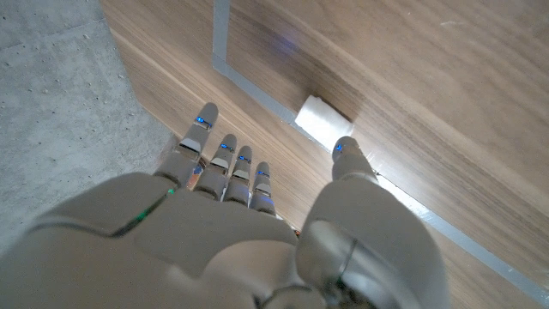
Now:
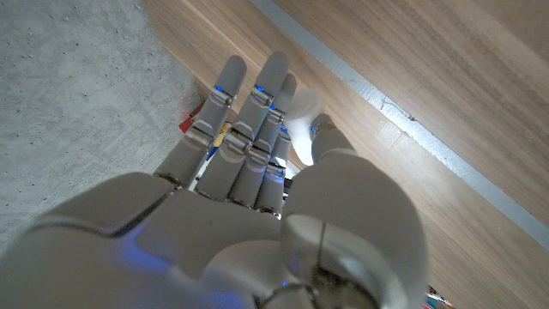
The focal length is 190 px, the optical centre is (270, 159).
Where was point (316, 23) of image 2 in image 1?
[288, 99]
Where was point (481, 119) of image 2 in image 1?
[430, 174]
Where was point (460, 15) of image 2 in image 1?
[397, 101]
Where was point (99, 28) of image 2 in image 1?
[79, 97]
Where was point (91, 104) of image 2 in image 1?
[59, 168]
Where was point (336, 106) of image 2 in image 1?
[311, 162]
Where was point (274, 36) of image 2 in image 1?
[251, 106]
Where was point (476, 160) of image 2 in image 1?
[435, 207]
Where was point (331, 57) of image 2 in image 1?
hidden
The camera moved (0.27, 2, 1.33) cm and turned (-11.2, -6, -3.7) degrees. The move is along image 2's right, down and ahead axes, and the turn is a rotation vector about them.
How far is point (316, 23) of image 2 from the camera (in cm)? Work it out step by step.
Match in image 1: (288, 99)
Lens distortion: small, but non-square pixels can throw off triangulation
Depth ~ 18.5 cm
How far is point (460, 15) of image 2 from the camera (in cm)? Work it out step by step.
Match in image 1: (397, 101)
Lens distortion: small, but non-square pixels can throw off triangulation
Depth ~ 12.4 cm
